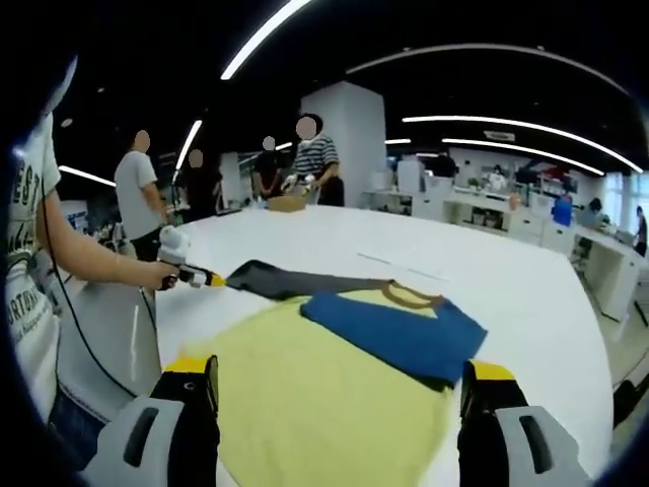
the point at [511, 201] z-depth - 164 cm.
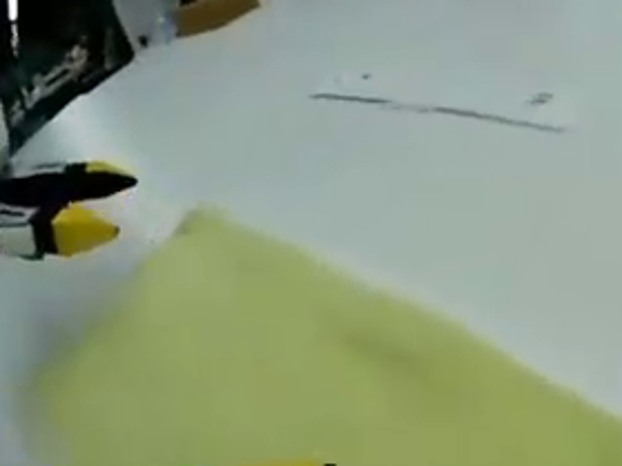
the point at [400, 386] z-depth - 20 cm.
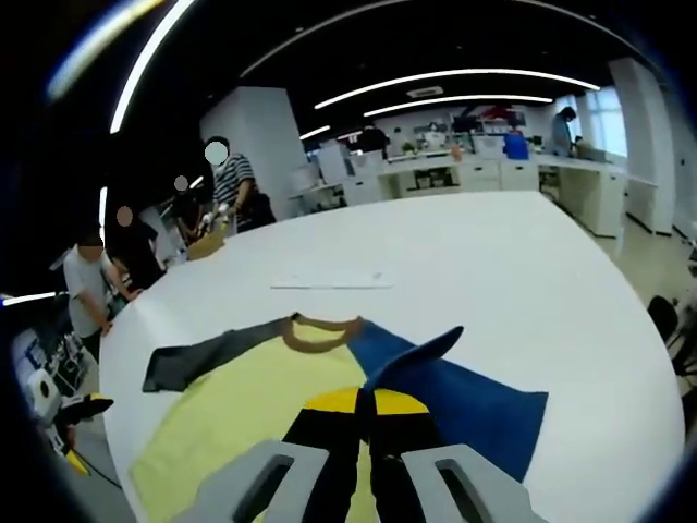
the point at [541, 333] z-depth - 21 cm.
